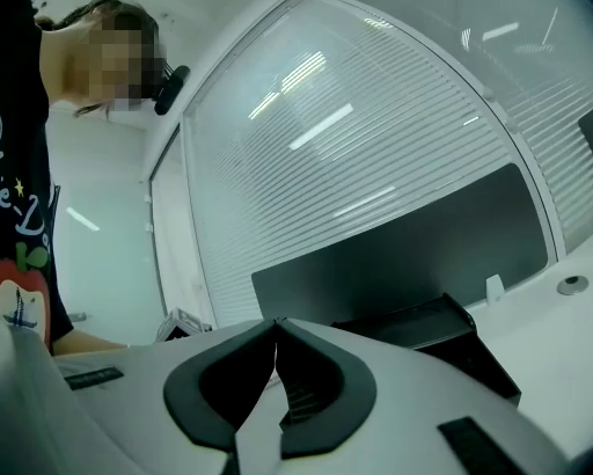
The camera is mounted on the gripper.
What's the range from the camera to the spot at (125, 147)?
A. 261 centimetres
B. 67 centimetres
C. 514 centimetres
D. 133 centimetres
D. 133 centimetres
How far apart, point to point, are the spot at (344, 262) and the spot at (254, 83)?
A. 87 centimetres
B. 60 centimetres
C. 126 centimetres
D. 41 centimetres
A. 87 centimetres
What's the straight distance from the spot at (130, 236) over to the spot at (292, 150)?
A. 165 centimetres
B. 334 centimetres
A. 165 centimetres
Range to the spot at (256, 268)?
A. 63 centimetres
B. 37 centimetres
A. 63 centimetres
